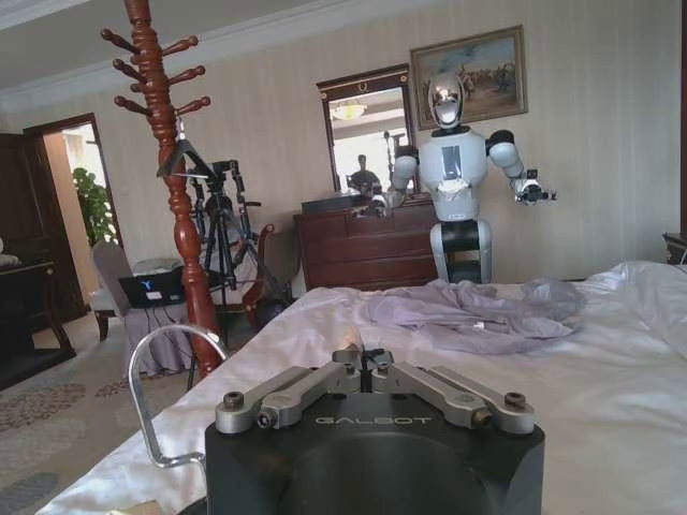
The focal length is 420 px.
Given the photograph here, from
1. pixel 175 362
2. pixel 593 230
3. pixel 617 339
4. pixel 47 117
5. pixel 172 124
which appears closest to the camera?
pixel 617 339

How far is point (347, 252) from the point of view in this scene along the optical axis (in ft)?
10.440

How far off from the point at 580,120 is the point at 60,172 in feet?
16.852

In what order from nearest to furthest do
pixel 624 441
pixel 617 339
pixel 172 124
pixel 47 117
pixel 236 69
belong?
pixel 624 441 → pixel 617 339 → pixel 172 124 → pixel 236 69 → pixel 47 117

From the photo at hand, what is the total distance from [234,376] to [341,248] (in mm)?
2223

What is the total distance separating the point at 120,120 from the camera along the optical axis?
13.280 ft

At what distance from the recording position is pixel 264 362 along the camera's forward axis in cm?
108.8

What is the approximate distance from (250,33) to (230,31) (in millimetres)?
184

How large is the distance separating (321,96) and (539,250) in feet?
6.995

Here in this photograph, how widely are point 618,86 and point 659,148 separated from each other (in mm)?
519

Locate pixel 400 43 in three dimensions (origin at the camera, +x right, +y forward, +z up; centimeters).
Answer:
(47.7, 323.5, 168.0)

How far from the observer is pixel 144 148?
4.038 m

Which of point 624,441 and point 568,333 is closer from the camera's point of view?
point 624,441

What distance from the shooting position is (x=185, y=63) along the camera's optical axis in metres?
3.745

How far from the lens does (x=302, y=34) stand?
342.2 cm

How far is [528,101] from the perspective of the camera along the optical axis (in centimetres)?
307.9

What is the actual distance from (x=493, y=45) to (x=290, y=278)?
237.0cm

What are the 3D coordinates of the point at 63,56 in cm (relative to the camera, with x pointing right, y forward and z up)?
(-239.7, 362.9, 178.1)

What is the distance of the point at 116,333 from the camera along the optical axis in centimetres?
384.0

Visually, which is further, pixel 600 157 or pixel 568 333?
pixel 600 157

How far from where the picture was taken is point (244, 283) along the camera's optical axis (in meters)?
3.195

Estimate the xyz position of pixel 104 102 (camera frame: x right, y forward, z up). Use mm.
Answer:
(-2281, 4058, 1540)

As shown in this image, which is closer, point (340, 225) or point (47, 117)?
point (340, 225)
